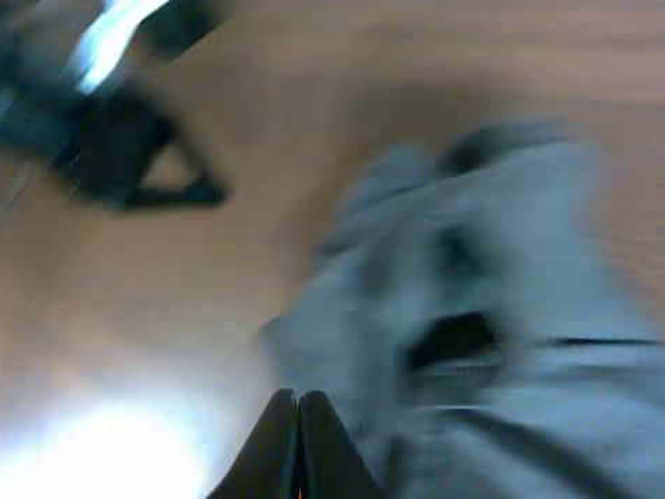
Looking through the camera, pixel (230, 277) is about 366 millimeters away.
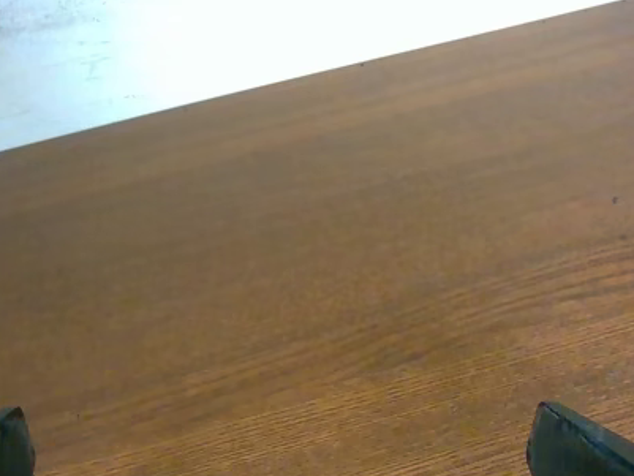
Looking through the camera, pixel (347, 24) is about 593 millimeters away.
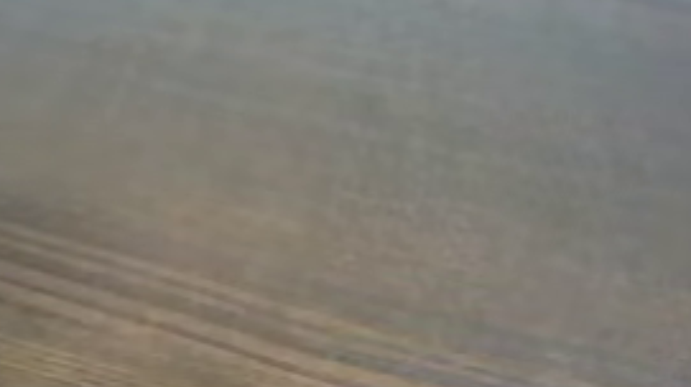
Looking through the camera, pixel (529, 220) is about 357 millimeters away.
